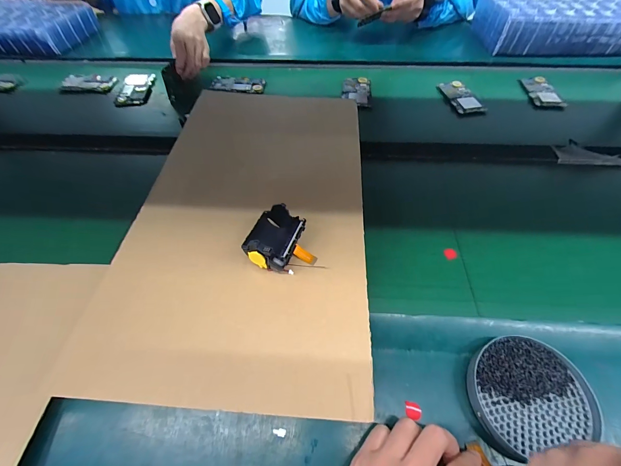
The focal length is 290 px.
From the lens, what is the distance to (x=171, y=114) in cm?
60.8

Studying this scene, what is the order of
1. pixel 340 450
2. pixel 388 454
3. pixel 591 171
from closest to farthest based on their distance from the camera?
pixel 388 454 < pixel 340 450 < pixel 591 171

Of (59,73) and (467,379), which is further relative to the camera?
(59,73)

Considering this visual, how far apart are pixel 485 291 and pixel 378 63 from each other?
0.582 metres

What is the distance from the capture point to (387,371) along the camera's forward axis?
12.59 inches

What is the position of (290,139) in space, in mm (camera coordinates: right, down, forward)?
(-33, -153, 474)

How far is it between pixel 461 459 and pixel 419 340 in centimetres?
11.0

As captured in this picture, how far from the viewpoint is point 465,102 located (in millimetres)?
618

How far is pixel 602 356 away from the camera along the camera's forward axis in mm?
322

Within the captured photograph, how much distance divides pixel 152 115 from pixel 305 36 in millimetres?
582

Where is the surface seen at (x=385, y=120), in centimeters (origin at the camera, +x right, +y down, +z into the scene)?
(15.7, -23.4, 60.4)

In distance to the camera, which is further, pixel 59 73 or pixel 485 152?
pixel 59 73

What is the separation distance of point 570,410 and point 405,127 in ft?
1.677

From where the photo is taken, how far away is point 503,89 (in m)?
0.653

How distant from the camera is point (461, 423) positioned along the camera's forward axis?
0.293 m

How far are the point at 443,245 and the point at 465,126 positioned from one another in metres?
0.330

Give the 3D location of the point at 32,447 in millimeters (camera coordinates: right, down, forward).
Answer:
(-269, 208, 281)

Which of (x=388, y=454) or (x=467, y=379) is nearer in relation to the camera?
(x=388, y=454)

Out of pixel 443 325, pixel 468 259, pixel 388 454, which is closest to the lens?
pixel 388 454

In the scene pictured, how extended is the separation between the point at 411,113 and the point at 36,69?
2.846ft

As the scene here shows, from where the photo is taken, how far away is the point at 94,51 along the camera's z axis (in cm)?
76.9

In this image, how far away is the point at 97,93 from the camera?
633 millimetres

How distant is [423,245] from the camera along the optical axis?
0.427m
